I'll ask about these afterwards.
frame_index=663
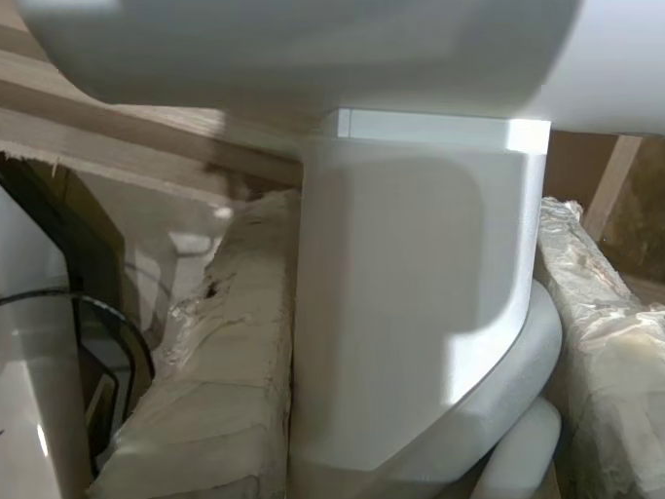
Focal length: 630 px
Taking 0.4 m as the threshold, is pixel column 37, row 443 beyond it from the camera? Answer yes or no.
yes
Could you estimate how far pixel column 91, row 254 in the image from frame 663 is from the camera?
roughly 0.66 m
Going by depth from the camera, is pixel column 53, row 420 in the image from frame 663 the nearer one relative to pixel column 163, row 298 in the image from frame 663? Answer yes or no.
yes
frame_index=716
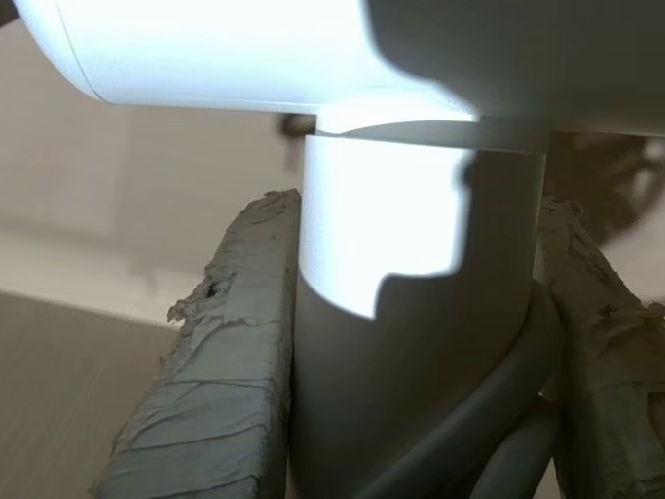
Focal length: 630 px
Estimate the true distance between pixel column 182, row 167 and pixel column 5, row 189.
roughly 0.08 m
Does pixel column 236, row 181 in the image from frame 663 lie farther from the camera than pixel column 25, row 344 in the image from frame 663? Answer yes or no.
no
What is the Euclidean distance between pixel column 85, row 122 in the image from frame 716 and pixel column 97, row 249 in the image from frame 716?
roughly 0.06 m
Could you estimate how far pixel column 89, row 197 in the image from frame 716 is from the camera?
roughly 0.26 m
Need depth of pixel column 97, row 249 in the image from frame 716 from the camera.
roughly 0.28 m
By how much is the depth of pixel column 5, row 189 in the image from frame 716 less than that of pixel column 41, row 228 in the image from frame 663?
0.31 m
